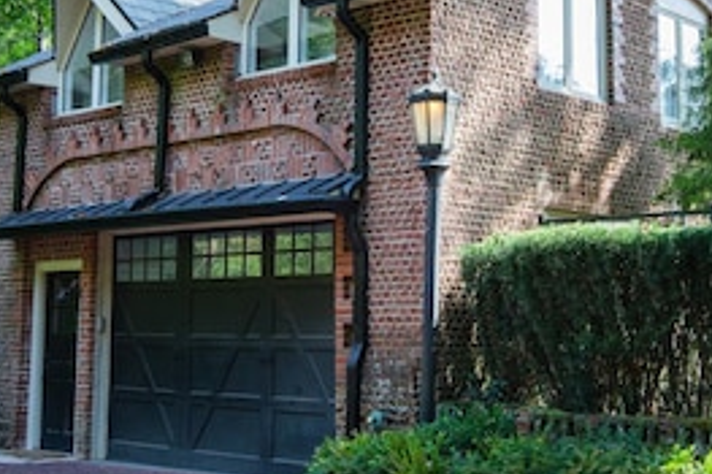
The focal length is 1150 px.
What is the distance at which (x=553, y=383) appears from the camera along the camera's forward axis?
991cm

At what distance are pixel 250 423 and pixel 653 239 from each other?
5500 mm

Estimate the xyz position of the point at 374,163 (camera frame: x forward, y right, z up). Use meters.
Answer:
(11.45, 0.19, 0.74)

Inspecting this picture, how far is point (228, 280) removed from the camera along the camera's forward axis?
1330cm

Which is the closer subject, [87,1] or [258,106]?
[258,106]

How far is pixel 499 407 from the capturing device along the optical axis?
9926 mm

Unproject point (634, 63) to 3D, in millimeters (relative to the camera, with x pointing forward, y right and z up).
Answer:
(14135, 3461, 2157)

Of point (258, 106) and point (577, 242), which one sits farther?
point (258, 106)

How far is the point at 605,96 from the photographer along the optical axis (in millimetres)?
13615

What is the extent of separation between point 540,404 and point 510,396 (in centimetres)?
29

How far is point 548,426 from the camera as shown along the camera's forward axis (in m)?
9.46

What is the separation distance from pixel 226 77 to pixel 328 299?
117 inches

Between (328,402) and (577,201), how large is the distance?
358 centimetres

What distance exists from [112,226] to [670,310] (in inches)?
283

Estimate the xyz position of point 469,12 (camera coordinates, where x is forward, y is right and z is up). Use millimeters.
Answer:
(11640, 1167, 2310)

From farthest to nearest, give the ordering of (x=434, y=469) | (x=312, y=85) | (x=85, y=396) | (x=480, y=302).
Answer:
(x=85, y=396) → (x=312, y=85) → (x=480, y=302) → (x=434, y=469)

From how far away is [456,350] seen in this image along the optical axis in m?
11.0

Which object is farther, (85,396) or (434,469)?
(85,396)

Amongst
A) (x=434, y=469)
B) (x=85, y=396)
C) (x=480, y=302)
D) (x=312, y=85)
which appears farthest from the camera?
(x=85, y=396)

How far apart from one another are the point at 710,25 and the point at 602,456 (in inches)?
364

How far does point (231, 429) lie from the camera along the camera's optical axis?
13052 mm

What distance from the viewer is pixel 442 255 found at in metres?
11.0

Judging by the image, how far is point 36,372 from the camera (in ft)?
51.5
